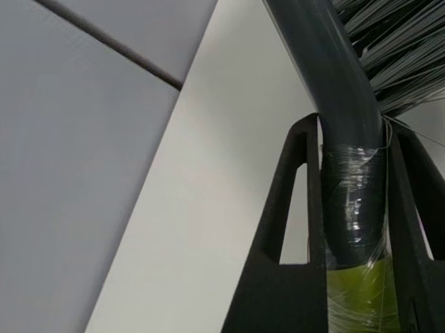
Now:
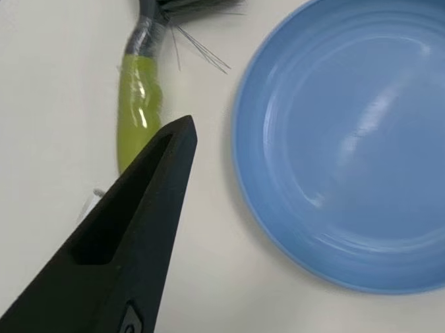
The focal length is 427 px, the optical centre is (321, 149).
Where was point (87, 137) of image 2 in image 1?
out of view
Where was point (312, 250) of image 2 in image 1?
out of view
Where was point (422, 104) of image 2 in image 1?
out of view
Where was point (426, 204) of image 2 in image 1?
out of view
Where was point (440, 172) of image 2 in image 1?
out of view
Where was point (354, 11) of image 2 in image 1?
out of view
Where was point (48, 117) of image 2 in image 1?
out of view
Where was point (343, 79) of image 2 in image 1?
out of view
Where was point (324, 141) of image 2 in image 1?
out of view
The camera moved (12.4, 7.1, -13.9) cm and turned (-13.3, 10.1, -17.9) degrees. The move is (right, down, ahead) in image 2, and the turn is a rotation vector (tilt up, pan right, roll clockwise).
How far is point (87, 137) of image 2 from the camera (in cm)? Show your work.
Same point in image 1: out of view, so can't triangulate
Depth by eye ~ 32.2 cm
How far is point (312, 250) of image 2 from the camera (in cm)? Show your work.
Same point in image 1: out of view, so can't triangulate
Depth by eye ~ 26.5 cm
